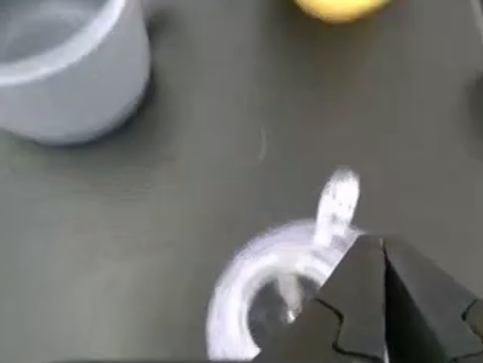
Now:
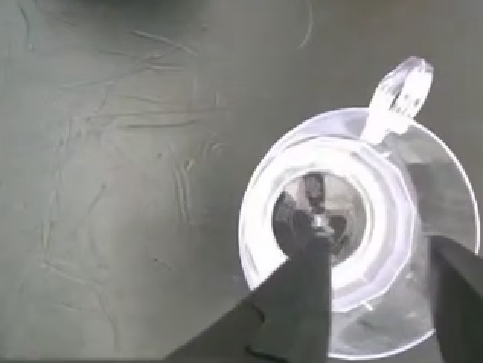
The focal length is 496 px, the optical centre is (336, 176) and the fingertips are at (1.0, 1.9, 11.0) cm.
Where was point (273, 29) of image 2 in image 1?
[231, 151]
